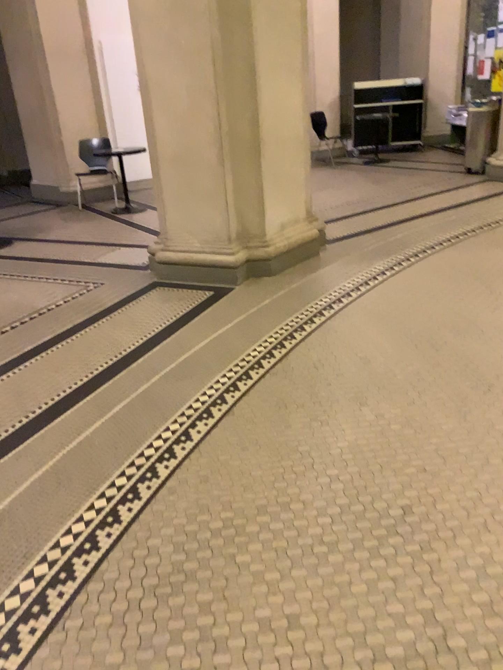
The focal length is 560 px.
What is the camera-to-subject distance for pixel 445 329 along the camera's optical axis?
3.04 m

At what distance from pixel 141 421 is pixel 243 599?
1.05 metres

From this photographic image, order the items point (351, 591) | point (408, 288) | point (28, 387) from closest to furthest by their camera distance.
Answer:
point (351, 591) → point (28, 387) → point (408, 288)

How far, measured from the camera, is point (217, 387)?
8.67 feet

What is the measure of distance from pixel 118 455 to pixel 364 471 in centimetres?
96

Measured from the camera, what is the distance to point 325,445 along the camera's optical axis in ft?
7.12

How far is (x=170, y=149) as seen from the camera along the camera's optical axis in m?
3.87

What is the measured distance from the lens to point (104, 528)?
72.1 inches

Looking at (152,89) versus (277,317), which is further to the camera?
(152,89)

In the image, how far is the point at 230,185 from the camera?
3.99 m

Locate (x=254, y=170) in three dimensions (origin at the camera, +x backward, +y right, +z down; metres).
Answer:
(-3.98, 0.03, -1.13)

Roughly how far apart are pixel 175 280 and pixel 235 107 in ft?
4.21

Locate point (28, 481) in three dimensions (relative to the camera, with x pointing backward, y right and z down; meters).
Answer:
(-2.09, -0.83, 0.58)

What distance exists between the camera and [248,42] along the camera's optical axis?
367 centimetres

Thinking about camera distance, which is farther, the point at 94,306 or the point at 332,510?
the point at 94,306

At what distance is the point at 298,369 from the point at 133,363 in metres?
0.88

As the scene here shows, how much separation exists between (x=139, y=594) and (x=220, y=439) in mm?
766

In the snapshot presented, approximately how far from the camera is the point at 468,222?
16.4ft

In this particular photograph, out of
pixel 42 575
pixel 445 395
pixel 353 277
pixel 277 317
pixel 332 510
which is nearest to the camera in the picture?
pixel 42 575

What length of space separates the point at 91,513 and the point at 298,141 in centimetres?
348

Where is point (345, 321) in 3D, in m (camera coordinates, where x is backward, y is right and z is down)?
(-3.23, 0.56, -0.03)

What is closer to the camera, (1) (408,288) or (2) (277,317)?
(2) (277,317)

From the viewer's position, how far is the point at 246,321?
331 centimetres
